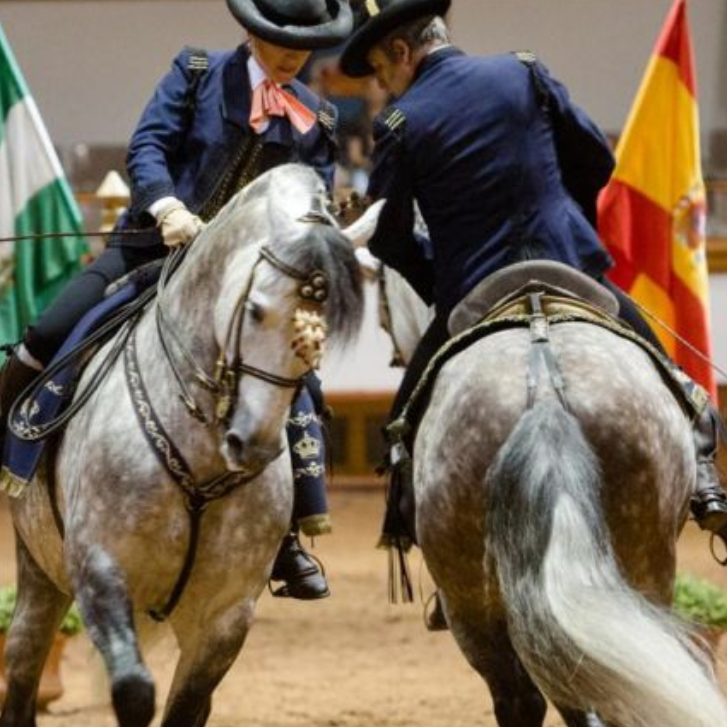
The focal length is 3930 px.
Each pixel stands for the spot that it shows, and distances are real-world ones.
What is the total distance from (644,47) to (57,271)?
20199 millimetres

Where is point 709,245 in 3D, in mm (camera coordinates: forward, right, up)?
(29165, 2564, 876)

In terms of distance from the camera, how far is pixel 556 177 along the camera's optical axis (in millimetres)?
10485

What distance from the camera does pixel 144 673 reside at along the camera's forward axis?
30.6ft

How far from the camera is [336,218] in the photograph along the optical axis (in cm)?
916

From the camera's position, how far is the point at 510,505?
29.6ft

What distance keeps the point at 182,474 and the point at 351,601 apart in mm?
12044

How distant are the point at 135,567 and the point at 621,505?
1.21 meters

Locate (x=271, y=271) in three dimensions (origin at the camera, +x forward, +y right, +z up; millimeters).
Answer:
(8815, -207, 207)

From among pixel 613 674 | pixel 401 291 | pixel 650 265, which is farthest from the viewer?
pixel 650 265

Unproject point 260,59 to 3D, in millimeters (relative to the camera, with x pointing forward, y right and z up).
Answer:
(10910, -285, 846)

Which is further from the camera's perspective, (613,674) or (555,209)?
(555,209)

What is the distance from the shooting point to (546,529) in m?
8.87

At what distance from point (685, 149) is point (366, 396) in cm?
1108

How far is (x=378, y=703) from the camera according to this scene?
16.4m

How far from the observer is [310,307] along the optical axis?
874 cm

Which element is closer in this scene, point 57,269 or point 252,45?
point 252,45

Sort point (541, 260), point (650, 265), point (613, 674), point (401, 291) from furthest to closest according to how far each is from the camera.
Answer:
point (650, 265) > point (401, 291) > point (541, 260) > point (613, 674)

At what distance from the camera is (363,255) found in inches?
445

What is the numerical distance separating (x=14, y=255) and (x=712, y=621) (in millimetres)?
4157

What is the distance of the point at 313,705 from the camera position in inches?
645

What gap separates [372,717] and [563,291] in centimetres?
603
